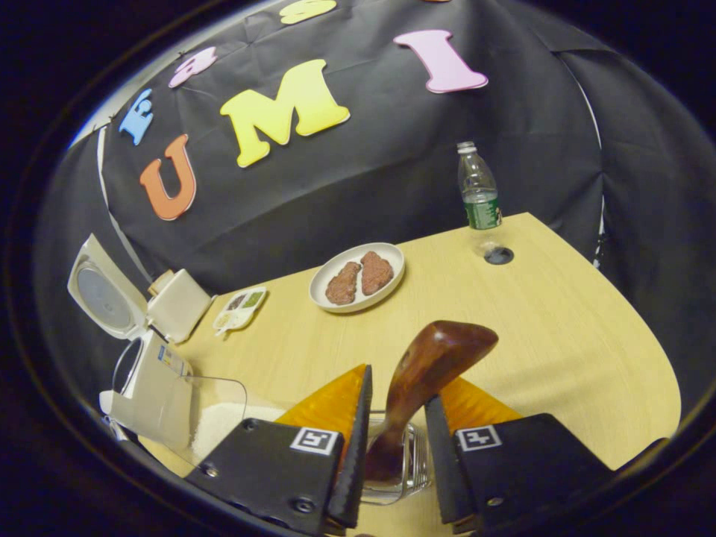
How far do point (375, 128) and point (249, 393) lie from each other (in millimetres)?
706

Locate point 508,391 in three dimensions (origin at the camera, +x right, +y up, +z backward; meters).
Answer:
(0.147, -0.144, -0.178)

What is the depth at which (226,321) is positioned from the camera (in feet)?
1.82

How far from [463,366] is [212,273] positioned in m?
0.92

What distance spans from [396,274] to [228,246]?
598 mm

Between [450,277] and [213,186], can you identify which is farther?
[213,186]

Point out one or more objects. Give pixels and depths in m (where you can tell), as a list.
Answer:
- small sauce dish (240, 307): 0.584 m
- plastic bottle (478, 187): 0.329 m
- cooker (149, 391)
- brown wooden spoon (426, 366): 0.084 m
- clear glass chopstick holder (406, 462)

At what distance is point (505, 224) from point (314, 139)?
54.1 cm

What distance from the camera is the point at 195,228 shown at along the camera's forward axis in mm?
709

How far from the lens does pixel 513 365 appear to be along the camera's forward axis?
0.20 meters

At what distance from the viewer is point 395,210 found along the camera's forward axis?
63.0 centimetres

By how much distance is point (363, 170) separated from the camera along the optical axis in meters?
0.58

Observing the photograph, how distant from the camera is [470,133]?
1.603 ft

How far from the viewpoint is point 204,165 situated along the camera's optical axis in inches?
23.76

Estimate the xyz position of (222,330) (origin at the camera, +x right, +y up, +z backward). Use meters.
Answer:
(-0.346, -0.169, -0.518)

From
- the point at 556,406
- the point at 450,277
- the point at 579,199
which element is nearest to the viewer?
the point at 556,406

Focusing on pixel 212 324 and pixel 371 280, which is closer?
pixel 371 280

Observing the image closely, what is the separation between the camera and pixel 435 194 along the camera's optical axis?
592 millimetres
